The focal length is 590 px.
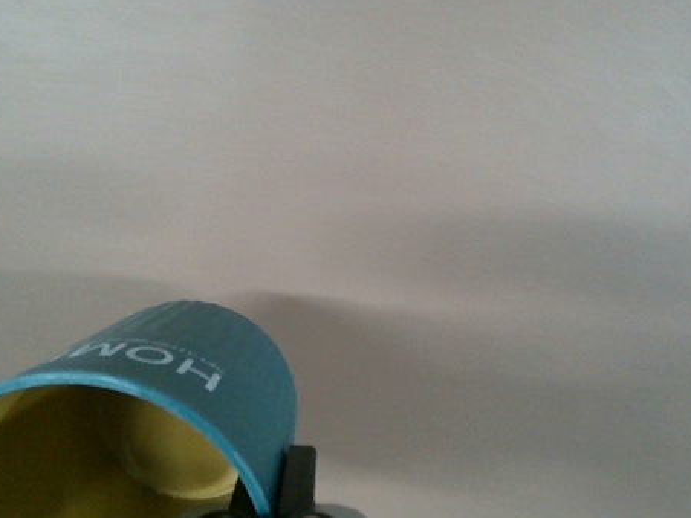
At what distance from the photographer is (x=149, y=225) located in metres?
0.252

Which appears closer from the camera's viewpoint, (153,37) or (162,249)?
(153,37)

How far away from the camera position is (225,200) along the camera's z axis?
0.250 meters

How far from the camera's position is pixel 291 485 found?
0.135 metres

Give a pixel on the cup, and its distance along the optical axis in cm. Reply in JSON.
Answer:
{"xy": [175, 393], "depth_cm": 11.6}

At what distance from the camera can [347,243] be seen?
255 mm

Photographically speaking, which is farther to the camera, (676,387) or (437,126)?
(676,387)

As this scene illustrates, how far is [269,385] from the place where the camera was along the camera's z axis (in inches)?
6.15

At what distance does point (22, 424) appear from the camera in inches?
6.12

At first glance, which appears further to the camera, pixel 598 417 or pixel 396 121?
pixel 598 417

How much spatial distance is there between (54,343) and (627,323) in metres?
0.258

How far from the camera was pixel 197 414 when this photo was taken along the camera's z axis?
0.114 m

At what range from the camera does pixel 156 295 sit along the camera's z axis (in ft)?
0.853

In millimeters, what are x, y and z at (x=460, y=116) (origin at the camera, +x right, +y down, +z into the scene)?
(47, -58, 243)

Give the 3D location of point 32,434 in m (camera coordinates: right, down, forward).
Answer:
(-0.087, 0.049, 0.160)

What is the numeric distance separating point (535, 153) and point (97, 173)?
0.603 feet

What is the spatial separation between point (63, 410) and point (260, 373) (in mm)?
66

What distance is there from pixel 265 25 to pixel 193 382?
0.532 feet
